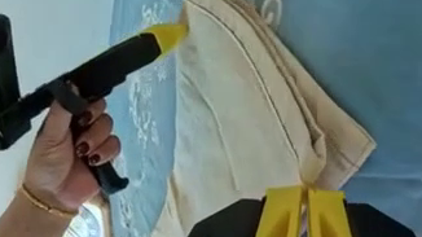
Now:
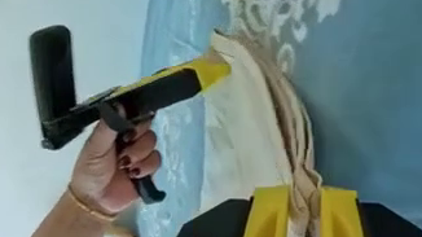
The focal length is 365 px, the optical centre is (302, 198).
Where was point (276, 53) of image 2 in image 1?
[261, 4]
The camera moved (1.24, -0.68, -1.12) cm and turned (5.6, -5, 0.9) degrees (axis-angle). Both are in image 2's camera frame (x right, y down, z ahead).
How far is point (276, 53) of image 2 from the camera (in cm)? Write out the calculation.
Match in image 1: (261, 4)
Lens distortion: too large to triangulate
Depth by eye: about 32.2 cm
